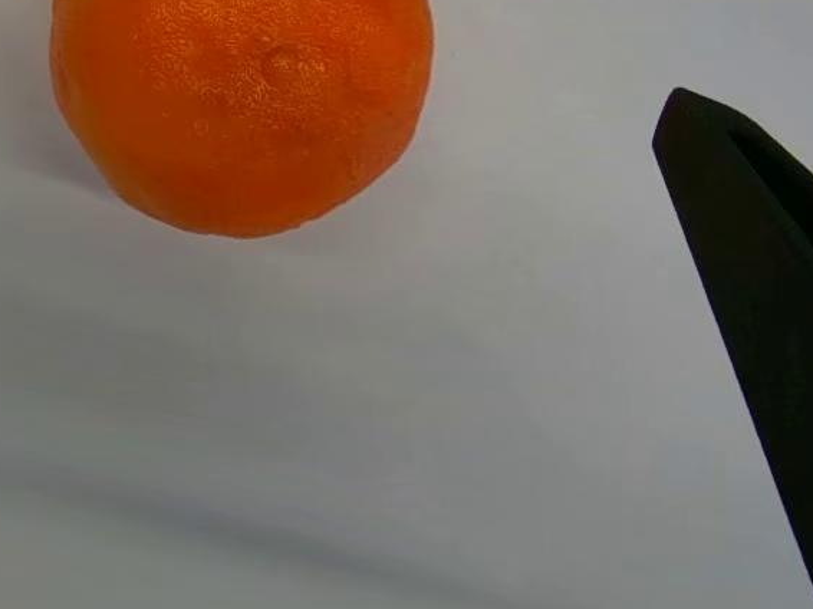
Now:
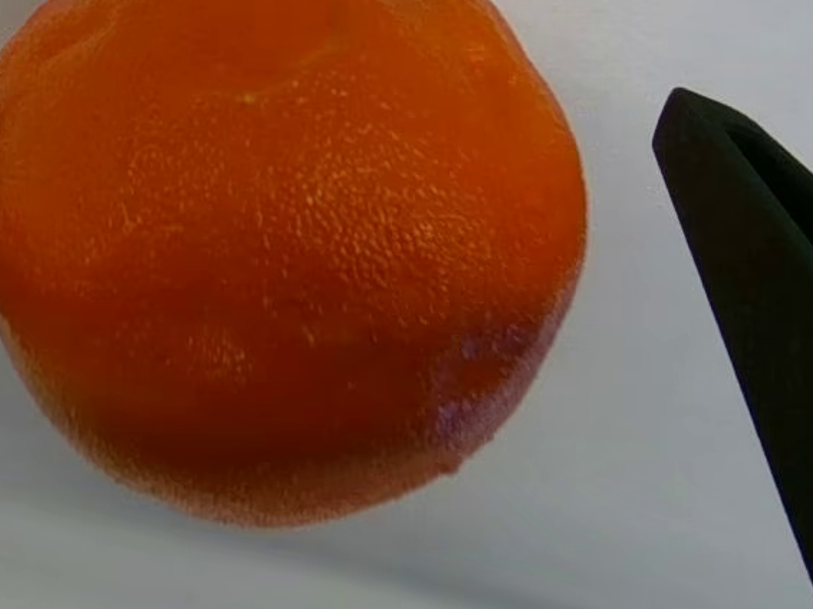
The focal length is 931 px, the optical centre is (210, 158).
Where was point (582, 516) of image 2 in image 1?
[484, 404]
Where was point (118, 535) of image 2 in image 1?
[114, 415]
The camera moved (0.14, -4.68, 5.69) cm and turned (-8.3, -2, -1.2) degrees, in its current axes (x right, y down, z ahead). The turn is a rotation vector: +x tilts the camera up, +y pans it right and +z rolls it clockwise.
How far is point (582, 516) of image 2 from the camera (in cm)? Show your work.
Match in image 1: (484, 404)
Lens distortion: small
Corrected for the turn = (484, 404) rotated by (8.3, 2, 1.2) degrees = (508, 272)
Parallax in y = 272 - 516 = -244 px
Pixels from centre = 272 - 158 = 114 px
Depth = (focal length × move down - pixels from centre × move ahead) / parallax = (931 × (-4.68) - 114 × 5.69) / (-244) = (-4357.08 - 648.66) / (-244) = -5005.74 / (-244) = 20.5 cm
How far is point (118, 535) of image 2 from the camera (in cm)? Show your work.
Match in image 1: (114, 415)
Lens distortion: small
Corrected for the turn = (114, 415) rotated by (8.3, 2, 1.2) degrees = (145, 272)
Parallax in y = 272 - 535 = -263 px
Pixels from centre = 272 - 158 = 114 px
Depth = (focal length × move down - pixels from centre × move ahead) / parallax = (931 × (-4.68) - 114 × 5.69) / (-263) = (-4357.08 - 648.66) / (-263) = -5005.74 / (-263) = 19.0 cm
